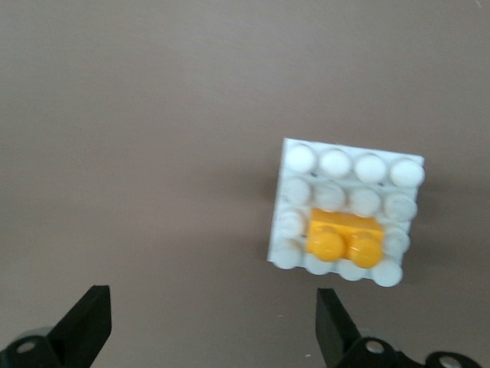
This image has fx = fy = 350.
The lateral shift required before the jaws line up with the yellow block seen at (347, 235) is one hundred four millimetres right.
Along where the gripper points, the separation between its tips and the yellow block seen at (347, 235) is one hundred thirty-four millimetres.
